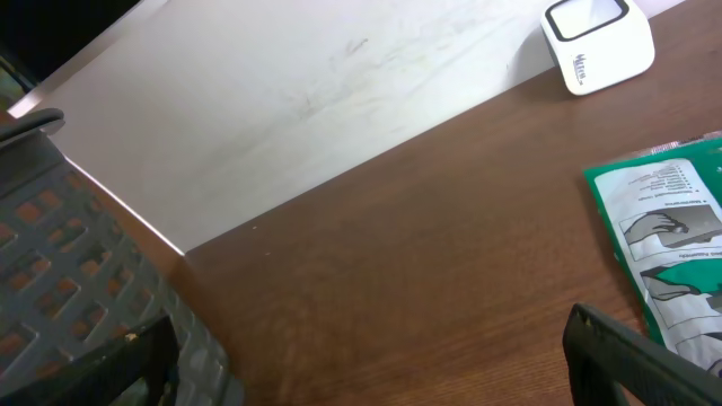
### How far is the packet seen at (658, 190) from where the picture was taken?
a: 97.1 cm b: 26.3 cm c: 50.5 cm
b

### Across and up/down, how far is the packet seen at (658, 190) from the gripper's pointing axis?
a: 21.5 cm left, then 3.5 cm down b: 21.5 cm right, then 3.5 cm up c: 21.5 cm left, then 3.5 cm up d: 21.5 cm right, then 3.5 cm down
d

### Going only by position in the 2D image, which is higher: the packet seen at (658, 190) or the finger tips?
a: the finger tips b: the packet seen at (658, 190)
b

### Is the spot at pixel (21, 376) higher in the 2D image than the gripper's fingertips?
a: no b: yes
a

